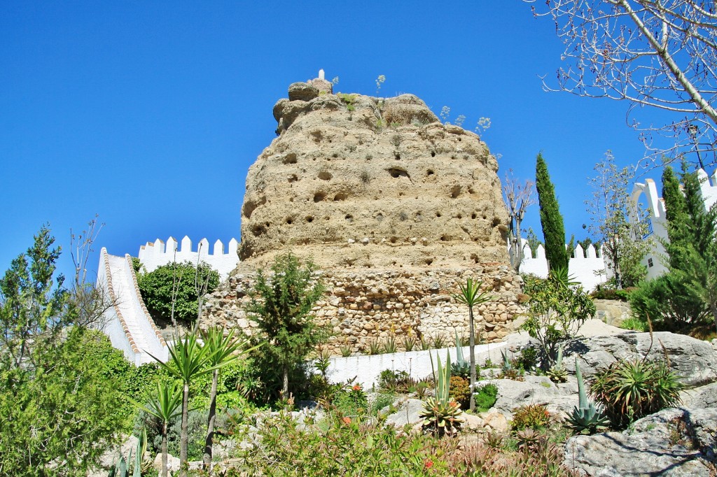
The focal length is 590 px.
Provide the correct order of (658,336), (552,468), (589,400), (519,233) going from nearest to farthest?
1. (552,468)
2. (589,400)
3. (658,336)
4. (519,233)

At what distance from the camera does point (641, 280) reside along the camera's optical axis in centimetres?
2173

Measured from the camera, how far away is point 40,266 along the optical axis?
39.6 feet

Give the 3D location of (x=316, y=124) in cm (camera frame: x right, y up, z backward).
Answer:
(-137, 375, -1934)

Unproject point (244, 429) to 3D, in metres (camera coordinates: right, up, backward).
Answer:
(-1.39, -2.33, -7.18)

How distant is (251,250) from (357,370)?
553 centimetres

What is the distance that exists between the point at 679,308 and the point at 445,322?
6901mm

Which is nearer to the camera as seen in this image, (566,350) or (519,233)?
(566,350)

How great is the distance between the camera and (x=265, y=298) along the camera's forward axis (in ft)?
46.0

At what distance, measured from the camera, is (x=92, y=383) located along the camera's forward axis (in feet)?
31.9

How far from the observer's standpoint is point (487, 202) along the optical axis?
1866 centimetres

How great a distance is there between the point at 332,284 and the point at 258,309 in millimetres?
3433

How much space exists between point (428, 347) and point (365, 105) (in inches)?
356

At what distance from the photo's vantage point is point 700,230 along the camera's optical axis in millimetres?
18125

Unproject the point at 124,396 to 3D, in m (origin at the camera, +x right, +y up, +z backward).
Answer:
(-4.85, -3.29, -12.20)

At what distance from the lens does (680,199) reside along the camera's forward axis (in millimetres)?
24094

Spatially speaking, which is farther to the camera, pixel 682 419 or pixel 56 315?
pixel 56 315

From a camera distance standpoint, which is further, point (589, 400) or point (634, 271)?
point (634, 271)

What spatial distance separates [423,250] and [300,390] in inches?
234

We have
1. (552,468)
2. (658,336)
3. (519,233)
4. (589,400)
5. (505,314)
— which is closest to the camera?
(552,468)

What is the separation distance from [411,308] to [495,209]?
15.1 feet

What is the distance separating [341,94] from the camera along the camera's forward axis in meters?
20.9

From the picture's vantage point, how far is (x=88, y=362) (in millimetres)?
10383
